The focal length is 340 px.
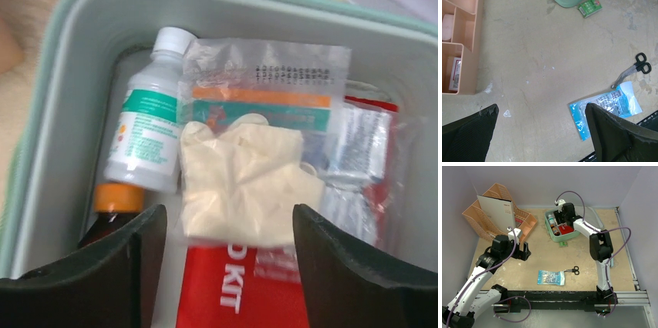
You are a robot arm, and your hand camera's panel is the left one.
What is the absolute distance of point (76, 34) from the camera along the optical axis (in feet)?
0.558

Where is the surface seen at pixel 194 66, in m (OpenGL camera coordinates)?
(-0.014, 0.056, -0.194)

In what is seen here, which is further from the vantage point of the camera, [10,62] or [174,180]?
[10,62]

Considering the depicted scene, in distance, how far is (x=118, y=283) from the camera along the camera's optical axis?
84 mm

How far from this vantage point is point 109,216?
19.5 centimetres

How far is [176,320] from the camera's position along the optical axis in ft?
0.697

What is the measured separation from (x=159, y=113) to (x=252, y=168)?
6.2cm

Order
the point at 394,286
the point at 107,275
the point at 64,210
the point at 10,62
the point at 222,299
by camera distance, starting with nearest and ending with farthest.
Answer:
the point at 394,286
the point at 107,275
the point at 64,210
the point at 222,299
the point at 10,62

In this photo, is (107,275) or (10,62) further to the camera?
(10,62)

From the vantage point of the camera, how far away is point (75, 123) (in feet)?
0.604

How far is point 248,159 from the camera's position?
19.5cm

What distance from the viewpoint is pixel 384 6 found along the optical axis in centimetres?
27.5

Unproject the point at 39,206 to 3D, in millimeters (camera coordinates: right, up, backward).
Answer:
(-84, -20, -158)

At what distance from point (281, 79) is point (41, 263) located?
6.29 inches

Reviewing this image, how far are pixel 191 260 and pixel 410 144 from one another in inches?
6.47

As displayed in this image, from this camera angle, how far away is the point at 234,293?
205 mm

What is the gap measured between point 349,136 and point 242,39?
0.087 m

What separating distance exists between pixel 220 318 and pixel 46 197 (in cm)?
12.2

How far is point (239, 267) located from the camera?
0.678ft

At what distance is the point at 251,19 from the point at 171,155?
88 mm

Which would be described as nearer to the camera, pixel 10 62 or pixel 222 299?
pixel 222 299

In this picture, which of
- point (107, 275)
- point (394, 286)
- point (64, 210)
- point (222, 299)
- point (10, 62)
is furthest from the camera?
point (10, 62)

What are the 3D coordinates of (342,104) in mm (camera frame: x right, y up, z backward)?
(73, 35, -196)
